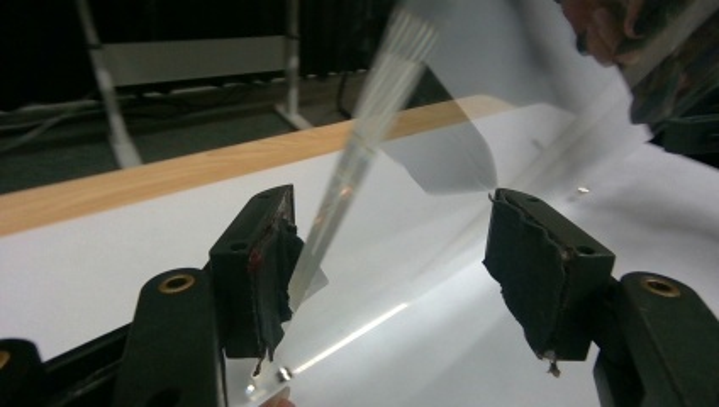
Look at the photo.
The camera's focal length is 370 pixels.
[request] What is the distance between the camera and pixel (92, 150)?
[reply] Around 1.46 metres.
[request] What is the distance between the camera and pixel (677, 170)?
[reply] Around 0.44 metres.
[request] What is the distance between the camera and pixel (672, 168)?
[reply] Around 0.44 metres.
[request] What is the distance between the camera and pixel (321, 39)?
[reply] Around 2.29 metres.
[request] What is the distance between the camera and pixel (294, 70)?
[reply] Around 1.82 metres.
[request] What is the distance between the camera and pixel (9, 258)?
[reply] Around 0.22 metres.
